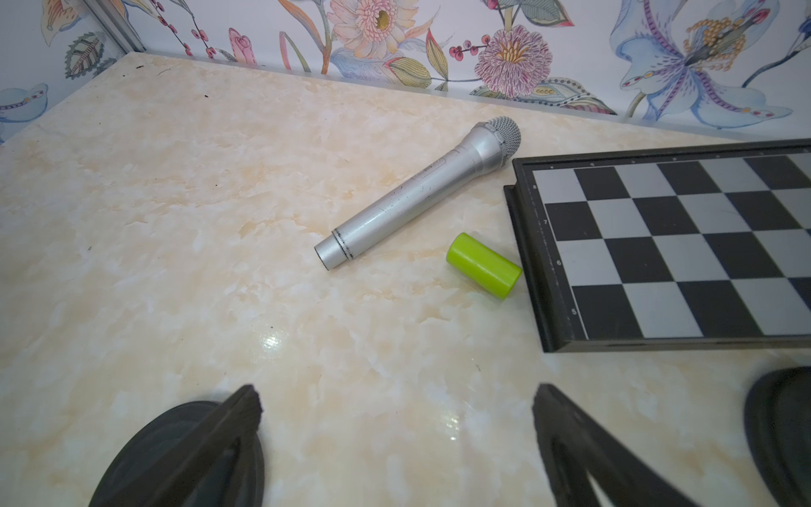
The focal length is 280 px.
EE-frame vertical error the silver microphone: up by 0.005 meters
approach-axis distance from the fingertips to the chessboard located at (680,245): 0.141 meters
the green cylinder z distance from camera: 0.242 meters
